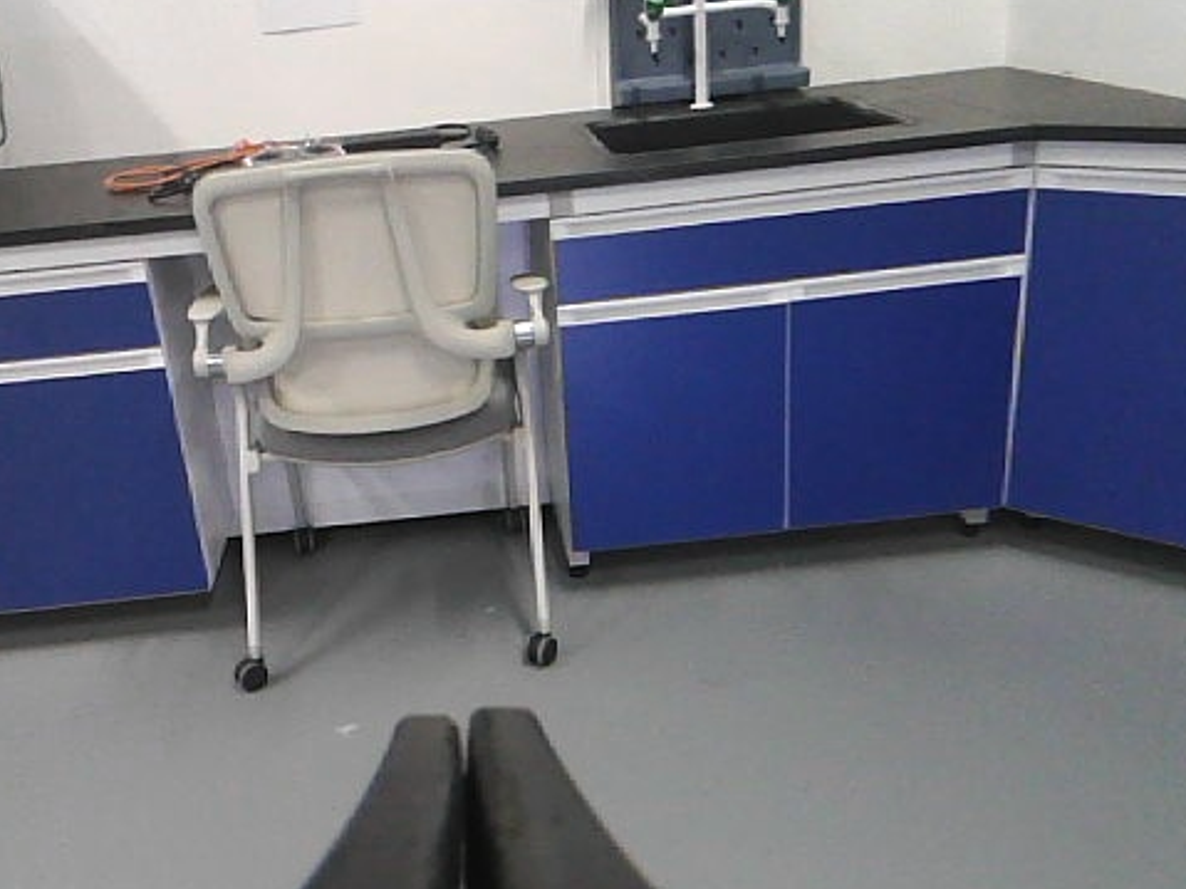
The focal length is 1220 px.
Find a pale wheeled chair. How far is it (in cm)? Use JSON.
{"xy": [370, 320], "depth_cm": 179.3}
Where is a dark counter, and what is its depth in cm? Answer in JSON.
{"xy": [986, 97], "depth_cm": 218.6}
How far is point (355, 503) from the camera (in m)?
2.502
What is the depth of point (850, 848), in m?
1.536
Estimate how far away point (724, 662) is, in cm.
195.0
